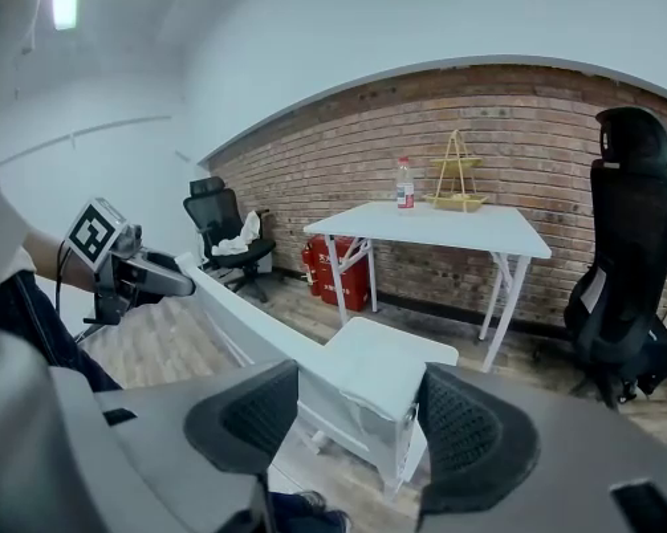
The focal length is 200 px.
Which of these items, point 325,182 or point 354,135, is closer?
point 354,135

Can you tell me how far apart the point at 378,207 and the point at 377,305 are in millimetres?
750

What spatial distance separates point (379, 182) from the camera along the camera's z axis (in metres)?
1.11

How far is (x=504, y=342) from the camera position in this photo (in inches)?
34.99

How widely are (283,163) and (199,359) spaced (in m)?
1.57

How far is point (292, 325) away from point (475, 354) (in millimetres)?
1187

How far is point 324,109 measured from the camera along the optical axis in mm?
1105

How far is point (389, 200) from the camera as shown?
112.5 cm

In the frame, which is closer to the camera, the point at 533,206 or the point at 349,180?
the point at 533,206

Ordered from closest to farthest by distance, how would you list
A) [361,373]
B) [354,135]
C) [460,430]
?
[460,430]
[361,373]
[354,135]

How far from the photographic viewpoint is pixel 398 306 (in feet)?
4.53

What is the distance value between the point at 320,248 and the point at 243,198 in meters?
1.28

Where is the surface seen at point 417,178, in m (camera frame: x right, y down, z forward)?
(0.442, -0.478, 0.970)

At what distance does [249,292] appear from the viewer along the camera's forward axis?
6.169ft

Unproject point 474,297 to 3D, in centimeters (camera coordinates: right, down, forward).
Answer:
(83.7, 19.1, 102.7)

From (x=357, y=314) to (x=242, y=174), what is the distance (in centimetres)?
177.6

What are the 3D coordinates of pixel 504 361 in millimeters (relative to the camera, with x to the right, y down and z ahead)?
(904, 520, 797)

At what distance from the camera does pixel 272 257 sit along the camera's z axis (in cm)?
215.6

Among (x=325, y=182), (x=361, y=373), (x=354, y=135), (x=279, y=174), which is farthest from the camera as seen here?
(x=279, y=174)

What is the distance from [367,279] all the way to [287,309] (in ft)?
2.27

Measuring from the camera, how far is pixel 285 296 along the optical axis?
175.7 centimetres

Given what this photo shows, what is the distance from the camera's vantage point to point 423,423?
7.6 centimetres

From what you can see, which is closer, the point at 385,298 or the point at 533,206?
the point at 533,206
